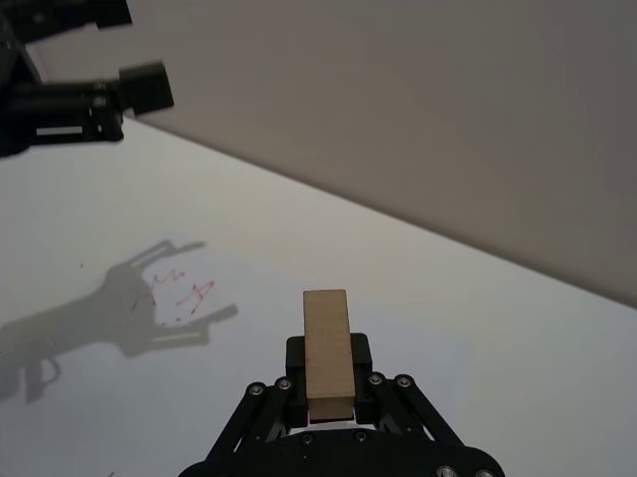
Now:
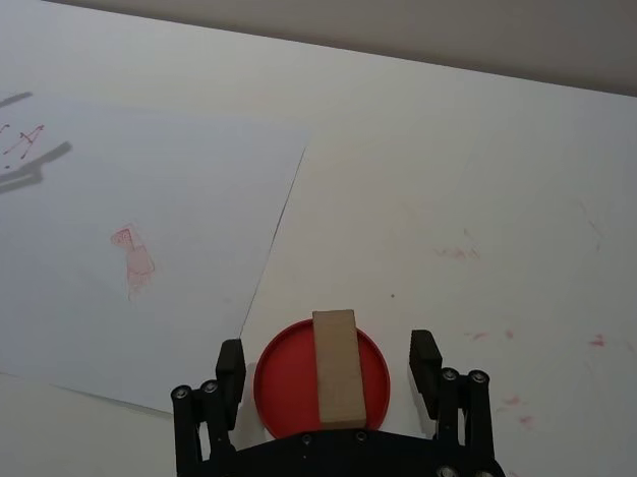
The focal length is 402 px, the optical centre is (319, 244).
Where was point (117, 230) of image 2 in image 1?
hidden
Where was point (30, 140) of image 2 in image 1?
[200, 295]
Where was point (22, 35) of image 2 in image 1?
[205, 184]
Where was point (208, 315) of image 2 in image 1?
out of view
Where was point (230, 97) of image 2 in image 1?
[389, 287]
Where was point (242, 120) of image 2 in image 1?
[401, 317]
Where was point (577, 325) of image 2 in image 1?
out of view
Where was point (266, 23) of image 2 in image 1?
[420, 213]
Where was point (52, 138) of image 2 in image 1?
[221, 297]
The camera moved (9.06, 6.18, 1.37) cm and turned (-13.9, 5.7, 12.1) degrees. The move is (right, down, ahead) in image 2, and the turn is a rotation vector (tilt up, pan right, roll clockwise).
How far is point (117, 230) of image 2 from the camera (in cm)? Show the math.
In image 1: hidden, so can't triangulate
Estimated depth ≈ 24.4 cm
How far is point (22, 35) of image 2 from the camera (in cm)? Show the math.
In image 1: (205, 184)
Lens distortion: small
With the camera's turn undone = (205, 184) rotated by (13.9, -5.7, -12.1) degrees = (130, 108)
Parallax in x = 130 - 22 = 108 px
Pixels from centre = 130 - 319 = -189 px
Depth = (focal length × move right - pixels from centre × move ahead) / parallax = (402 × 9.06 - (-189) × 1.37) / 108 = (3642.12 - (-258.93)) / 108 = 3901.05 / 108 = 36.1 cm
